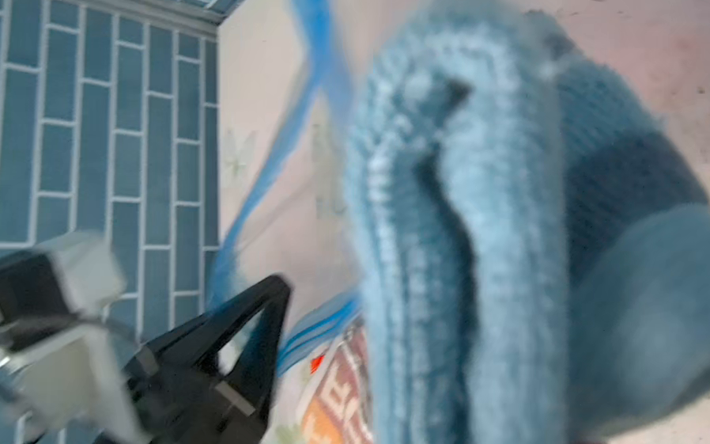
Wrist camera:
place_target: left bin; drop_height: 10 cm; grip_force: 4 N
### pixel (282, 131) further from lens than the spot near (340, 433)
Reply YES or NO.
YES

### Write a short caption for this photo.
Gripper beside a folded knitted item

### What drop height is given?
10 cm

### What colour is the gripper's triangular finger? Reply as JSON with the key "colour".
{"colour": "black"}

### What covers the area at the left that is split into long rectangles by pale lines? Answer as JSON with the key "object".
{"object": "tiles"}

